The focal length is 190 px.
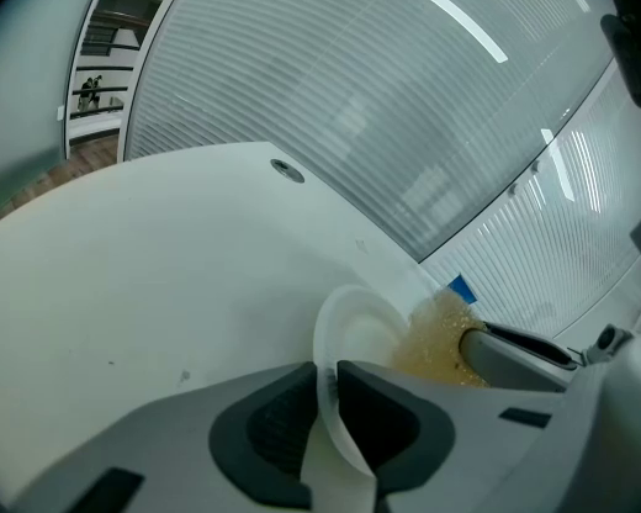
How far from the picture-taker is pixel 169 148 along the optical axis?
42.4 cm

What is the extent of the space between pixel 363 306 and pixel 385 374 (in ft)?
0.231

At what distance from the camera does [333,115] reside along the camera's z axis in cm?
35.6

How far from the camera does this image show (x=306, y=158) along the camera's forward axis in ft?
1.365

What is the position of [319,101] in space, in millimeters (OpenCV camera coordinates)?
(-3, -339, 344)

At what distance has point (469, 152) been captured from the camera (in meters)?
0.333

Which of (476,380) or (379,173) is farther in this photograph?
(379,173)

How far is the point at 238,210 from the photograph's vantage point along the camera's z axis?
0.163 metres

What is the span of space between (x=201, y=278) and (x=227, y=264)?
21 millimetres

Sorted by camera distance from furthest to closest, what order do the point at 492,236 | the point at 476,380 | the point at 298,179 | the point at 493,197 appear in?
the point at 492,236, the point at 493,197, the point at 298,179, the point at 476,380

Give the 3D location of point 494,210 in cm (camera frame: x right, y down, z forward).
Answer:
(44.4, -12.5, 36.5)

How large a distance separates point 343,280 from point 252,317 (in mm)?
107

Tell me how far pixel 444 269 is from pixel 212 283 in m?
0.589

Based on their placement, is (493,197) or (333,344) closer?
(333,344)

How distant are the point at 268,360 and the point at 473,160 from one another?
544 millimetres

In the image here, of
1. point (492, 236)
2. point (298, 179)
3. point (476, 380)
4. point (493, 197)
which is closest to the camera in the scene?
point (476, 380)

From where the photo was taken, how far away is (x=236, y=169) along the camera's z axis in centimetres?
20.6

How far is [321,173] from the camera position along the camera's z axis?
0.428m

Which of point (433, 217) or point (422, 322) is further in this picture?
point (433, 217)

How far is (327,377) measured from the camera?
0.332ft

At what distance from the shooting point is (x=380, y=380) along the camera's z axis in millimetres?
75

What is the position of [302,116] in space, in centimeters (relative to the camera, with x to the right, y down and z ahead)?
(-4.1, -31.5, 36.6)

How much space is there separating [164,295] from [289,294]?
82 millimetres
